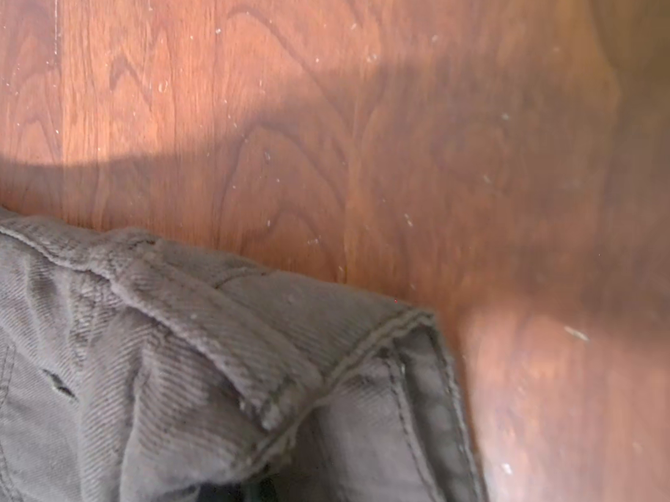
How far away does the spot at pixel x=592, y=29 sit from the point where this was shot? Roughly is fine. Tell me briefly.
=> It's roughly 12 cm from the lens.
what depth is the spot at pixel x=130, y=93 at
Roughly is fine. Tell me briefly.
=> The spot at pixel x=130, y=93 sits about 16 cm away.
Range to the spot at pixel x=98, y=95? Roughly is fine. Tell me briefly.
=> About 17 cm.
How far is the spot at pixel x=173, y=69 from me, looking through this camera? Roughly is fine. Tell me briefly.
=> Roughly 15 cm.
